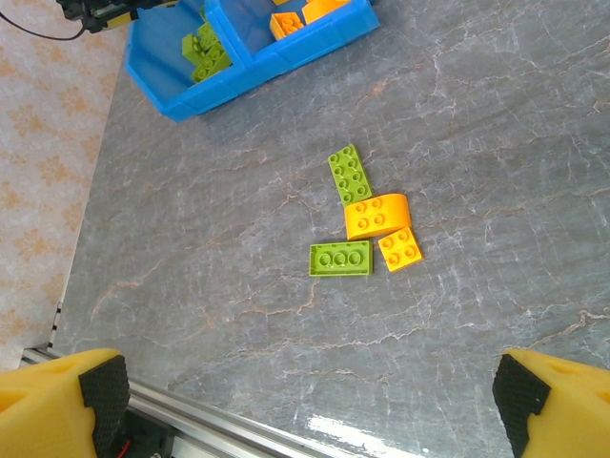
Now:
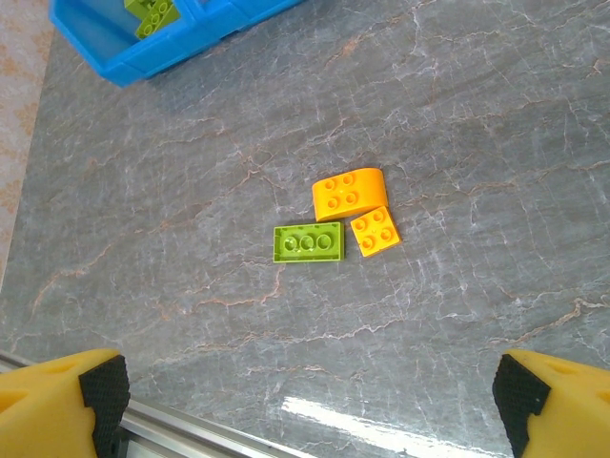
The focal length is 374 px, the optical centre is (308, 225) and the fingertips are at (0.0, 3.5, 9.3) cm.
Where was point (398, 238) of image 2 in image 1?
[421, 255]
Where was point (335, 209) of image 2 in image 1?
[364, 229]
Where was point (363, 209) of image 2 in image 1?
[389, 229]
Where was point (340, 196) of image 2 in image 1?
[369, 217]
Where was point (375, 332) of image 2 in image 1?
[399, 339]
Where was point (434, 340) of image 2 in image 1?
[453, 346]
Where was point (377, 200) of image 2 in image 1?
[402, 222]
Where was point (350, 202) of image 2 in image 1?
[377, 223]
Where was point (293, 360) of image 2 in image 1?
[325, 364]
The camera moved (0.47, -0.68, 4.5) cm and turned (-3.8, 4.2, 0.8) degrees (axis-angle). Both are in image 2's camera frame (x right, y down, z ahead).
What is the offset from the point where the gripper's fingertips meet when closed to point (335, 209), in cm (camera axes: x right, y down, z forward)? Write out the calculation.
In image 1: (364, 229)
Lens distortion: small
With the camera's turn undone = (364, 229) rotated by (3.8, -4.2, -0.8) degrees = (336, 204)
Shift in y = 204 - 209 = -5 px, too small to triangulate
Estimated depth ≈ 30.5 cm
Right of the camera = (x - centre x) × depth / focal length = (335 - 308) × 30.5 / 374 = 2.2 cm
Down from the camera = (y - centre y) × depth / focal length = (209 - 225) × 30.5 / 374 = -1.3 cm
Offset = (right, down, depth) - fingertips = (2.2, -1.3, 30.5) - (0.0, 3.5, 9.3) = (2.2, -4.8, 21.2) cm
If I closed now, would that point be between the fingertips? no
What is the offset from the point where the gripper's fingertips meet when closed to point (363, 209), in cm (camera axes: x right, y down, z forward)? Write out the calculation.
In image 1: (389, 229)
Lens distortion: small
With the camera's turn undone = (389, 229) rotated by (3.8, -4.2, -0.8) degrees = (361, 203)
Shift in y = 203 - 209 = -6 px, too small to triangulate
Estimated depth ≈ 30.2 cm
Right of the camera = (x - centre x) × depth / focal length = (363 - 308) × 30.2 / 374 = 4.4 cm
Down from the camera = (y - centre y) × depth / focal length = (209 - 225) × 30.2 / 374 = -1.3 cm
Offset = (right, down, depth) - fingertips = (4.4, -1.3, 30.2) - (0.0, 3.5, 9.3) = (4.4, -4.8, 20.9) cm
If I closed now, would that point be between the fingertips? no
